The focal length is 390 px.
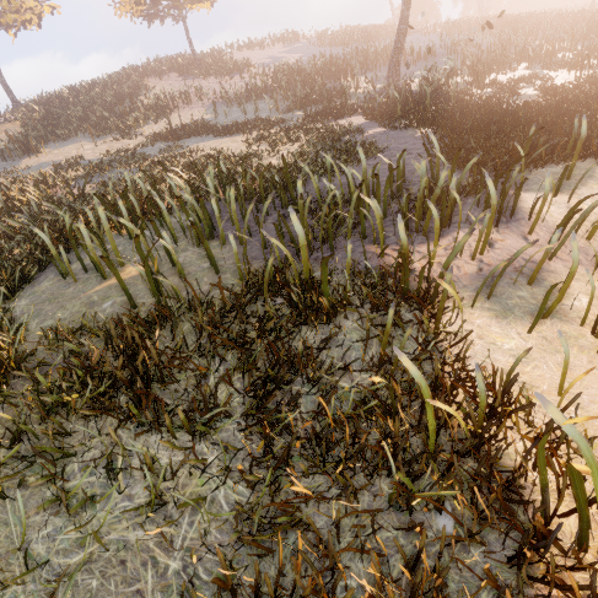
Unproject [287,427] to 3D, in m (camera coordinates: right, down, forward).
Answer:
(-0.08, 1.10, 3.34)

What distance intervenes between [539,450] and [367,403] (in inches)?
59.4

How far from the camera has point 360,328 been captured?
4.37 metres

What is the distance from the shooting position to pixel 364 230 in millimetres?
6013

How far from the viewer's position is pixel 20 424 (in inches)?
133

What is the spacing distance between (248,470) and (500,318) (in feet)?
10.4

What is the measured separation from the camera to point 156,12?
35.0 metres

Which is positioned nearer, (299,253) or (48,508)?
(48,508)

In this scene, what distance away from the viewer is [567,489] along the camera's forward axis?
2.47m

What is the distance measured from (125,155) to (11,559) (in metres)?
19.3

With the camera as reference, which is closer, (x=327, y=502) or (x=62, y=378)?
(x=327, y=502)

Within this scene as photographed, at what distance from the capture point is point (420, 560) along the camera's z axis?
2.40 metres

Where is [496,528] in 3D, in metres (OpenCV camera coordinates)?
(1.21, 1.40, 2.31)

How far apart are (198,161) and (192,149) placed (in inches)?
121

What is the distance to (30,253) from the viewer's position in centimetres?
863

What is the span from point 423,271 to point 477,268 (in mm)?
1285

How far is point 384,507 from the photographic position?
109 inches

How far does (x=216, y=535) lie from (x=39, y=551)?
1.20 metres

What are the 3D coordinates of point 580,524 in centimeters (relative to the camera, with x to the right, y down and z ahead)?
(154, 124, 205)

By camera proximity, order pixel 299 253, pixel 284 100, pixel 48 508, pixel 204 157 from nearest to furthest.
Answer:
pixel 48 508, pixel 299 253, pixel 204 157, pixel 284 100

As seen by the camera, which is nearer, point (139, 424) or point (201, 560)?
point (201, 560)

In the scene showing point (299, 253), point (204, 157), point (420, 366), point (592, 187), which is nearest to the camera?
point (420, 366)

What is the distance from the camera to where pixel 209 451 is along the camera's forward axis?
3.30 metres
